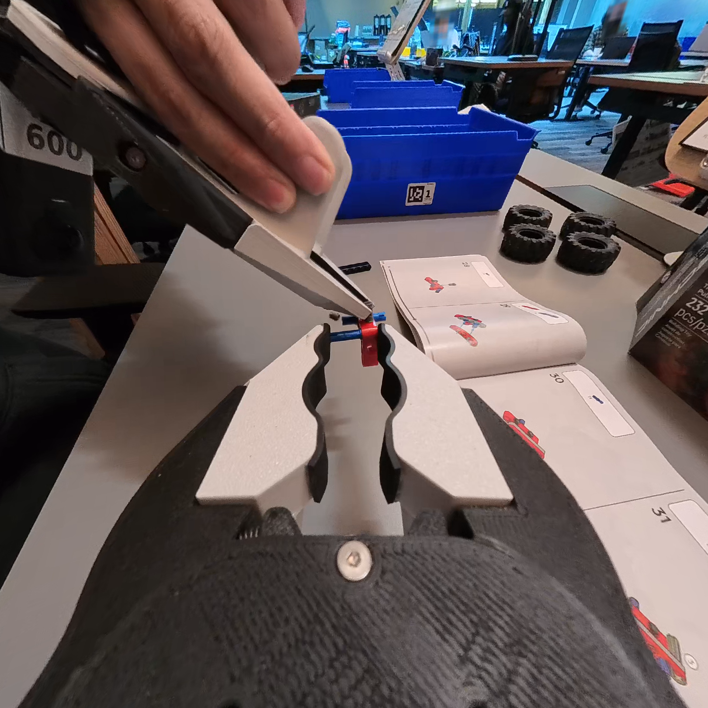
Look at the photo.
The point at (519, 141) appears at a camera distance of 39 cm.
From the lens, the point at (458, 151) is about 39 cm away.
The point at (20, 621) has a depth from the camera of 13 cm.
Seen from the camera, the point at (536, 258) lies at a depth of 35 cm.
